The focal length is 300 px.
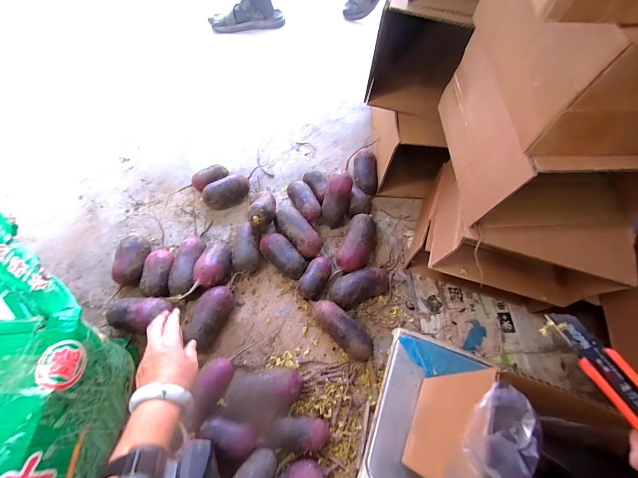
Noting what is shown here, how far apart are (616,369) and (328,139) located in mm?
796

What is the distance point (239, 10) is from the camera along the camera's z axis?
1.086 metres

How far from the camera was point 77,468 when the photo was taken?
404 millimetres

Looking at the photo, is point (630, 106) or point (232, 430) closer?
point (630, 106)

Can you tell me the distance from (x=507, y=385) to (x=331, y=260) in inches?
17.36

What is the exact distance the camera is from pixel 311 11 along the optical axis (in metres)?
1.190

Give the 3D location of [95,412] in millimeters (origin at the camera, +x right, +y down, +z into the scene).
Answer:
(-326, 253, 439)

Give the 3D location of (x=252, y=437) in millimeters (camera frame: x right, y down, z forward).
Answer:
(-114, 338, 513)

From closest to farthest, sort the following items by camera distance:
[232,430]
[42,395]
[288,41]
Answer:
[42,395] < [232,430] < [288,41]

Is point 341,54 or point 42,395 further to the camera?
point 341,54

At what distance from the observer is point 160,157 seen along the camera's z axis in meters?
0.827

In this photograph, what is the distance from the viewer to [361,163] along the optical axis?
781mm

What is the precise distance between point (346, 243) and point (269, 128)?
465mm

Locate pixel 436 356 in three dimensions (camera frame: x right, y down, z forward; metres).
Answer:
(0.203, 0.203, 0.520)

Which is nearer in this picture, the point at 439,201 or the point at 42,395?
the point at 42,395

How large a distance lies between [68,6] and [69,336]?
4.935 ft

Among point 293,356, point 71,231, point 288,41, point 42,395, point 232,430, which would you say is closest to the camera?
point 42,395

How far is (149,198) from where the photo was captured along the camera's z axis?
77.0cm

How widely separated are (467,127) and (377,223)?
1.125 ft

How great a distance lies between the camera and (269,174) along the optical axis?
2.676ft

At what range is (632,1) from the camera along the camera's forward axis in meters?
0.208

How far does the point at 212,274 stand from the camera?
0.594 meters

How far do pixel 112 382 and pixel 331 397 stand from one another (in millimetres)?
367
